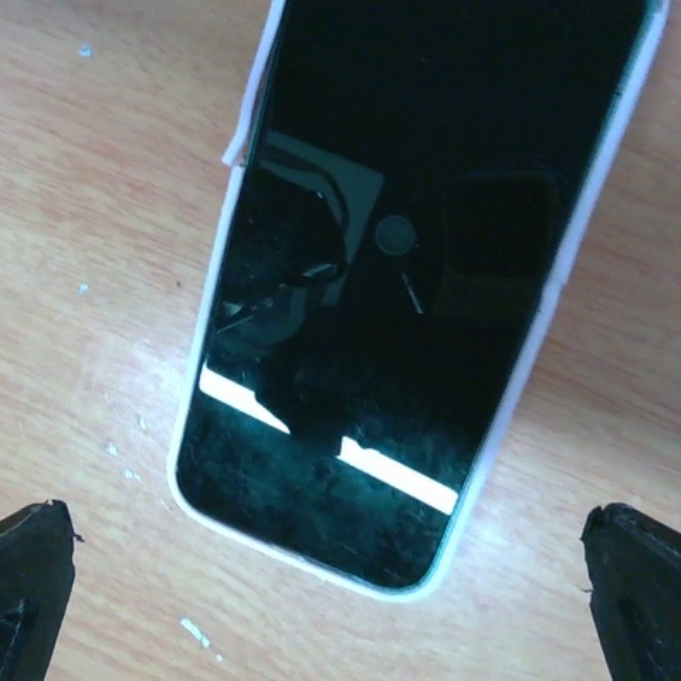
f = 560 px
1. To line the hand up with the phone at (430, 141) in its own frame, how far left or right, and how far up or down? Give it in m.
right: 0.021, up: 0.058
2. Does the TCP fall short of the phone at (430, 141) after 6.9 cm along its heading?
no
